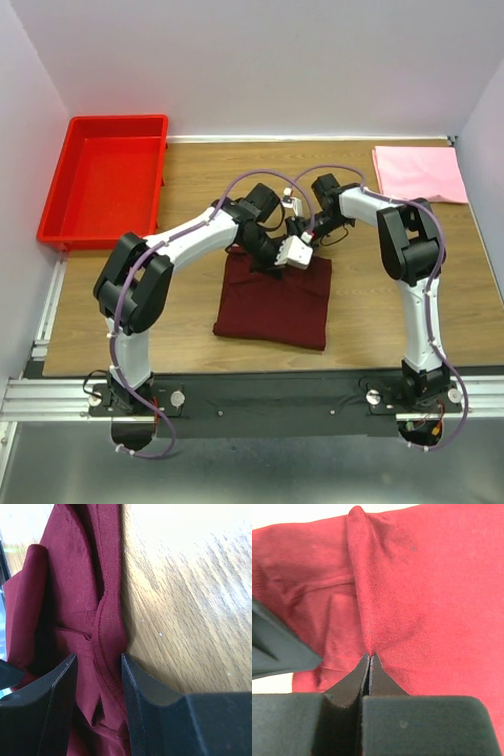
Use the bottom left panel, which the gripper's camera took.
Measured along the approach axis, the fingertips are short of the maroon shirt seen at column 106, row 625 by 13 mm.
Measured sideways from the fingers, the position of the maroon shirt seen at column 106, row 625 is 5 mm to the right.
